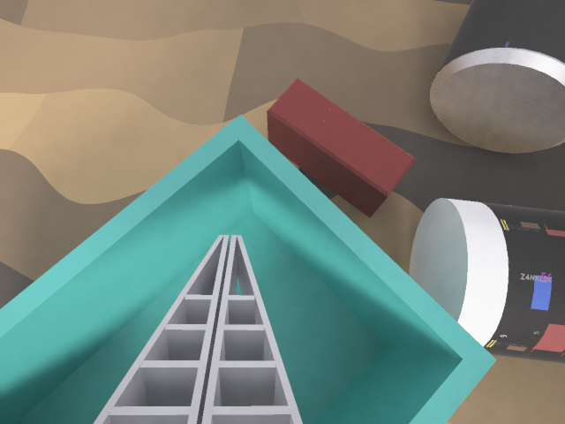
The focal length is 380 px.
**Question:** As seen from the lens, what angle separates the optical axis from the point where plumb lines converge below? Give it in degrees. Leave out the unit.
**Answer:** 17

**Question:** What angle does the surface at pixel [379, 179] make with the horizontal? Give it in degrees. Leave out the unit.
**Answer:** 1

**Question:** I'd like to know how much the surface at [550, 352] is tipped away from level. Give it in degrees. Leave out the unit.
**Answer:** 66

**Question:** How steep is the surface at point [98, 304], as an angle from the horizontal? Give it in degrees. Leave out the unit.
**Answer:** 90

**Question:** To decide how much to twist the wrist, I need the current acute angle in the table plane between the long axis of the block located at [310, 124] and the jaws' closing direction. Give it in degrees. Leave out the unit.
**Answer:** 38

